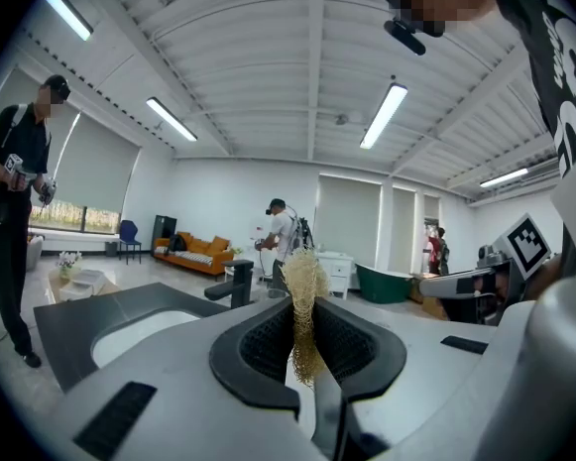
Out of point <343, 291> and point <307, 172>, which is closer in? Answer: Point <343, 291>.
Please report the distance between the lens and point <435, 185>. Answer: 2.68 m.
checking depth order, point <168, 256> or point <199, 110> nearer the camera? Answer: Point <199, 110>.
